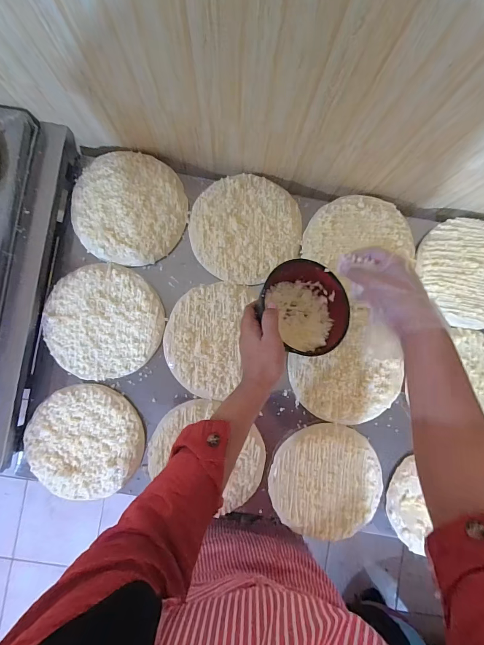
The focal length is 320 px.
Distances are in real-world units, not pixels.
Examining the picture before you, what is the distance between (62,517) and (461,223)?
1754mm

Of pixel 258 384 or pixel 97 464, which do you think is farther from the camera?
pixel 97 464

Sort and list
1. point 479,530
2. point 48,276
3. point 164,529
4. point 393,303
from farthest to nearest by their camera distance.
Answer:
point 48,276 → point 393,303 → point 164,529 → point 479,530

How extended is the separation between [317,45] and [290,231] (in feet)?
0.917

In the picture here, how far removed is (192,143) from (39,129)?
0.267 metres

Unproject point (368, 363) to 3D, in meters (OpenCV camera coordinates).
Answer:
(0.226, 0.073, 0.572)

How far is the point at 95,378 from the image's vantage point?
0.566 metres

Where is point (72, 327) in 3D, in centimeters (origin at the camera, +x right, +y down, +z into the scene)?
(-29.6, 0.8, 55.7)

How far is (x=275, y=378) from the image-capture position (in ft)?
1.399

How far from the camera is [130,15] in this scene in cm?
33.4

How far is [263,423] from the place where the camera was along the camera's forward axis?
0.584m

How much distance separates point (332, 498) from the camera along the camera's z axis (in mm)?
570

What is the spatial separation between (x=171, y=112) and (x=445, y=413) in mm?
537

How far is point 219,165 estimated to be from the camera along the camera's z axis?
1.951 feet

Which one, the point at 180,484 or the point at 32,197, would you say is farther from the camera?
the point at 32,197

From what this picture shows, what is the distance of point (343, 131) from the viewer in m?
0.456

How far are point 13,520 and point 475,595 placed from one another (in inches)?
62.36

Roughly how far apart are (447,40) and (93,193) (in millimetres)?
534

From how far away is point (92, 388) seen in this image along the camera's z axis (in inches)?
22.03

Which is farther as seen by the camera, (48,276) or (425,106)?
(48,276)

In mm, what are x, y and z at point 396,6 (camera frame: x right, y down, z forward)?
(136, -279, 281)

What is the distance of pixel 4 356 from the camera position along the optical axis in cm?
53.9

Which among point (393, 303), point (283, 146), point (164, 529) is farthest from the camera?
point (283, 146)
